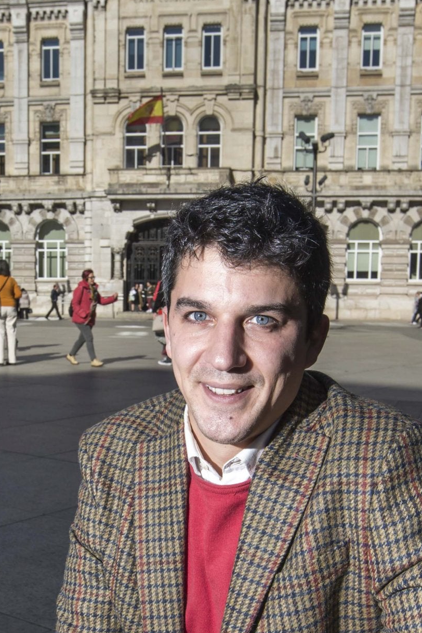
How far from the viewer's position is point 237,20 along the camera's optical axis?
139 ft

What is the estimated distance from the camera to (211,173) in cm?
4128

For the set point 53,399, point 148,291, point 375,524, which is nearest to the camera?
point 375,524

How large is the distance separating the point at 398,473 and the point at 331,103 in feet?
138

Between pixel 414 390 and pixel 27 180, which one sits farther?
pixel 27 180

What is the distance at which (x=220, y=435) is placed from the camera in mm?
1722

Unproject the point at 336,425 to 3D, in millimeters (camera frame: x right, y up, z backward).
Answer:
(231, -203, -1709)

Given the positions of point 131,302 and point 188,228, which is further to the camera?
point 131,302

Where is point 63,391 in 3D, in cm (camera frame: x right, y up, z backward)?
(-196, -100, -1210)

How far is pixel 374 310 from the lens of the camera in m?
41.7

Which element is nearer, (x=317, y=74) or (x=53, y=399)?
(x=53, y=399)

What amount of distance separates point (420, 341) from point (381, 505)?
24958 mm

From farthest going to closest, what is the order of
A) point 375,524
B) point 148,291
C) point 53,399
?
point 148,291
point 53,399
point 375,524

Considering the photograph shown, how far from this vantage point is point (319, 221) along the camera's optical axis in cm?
173

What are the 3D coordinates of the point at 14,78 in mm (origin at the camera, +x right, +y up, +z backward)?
(-9263, 11098, -44073)

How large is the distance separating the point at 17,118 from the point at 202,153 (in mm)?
9036

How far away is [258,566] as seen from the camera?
160cm

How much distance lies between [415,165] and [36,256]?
58.0ft

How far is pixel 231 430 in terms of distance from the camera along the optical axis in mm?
1718

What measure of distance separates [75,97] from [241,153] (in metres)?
8.29

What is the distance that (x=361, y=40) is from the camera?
140 ft

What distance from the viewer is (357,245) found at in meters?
42.3

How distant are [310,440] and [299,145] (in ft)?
137
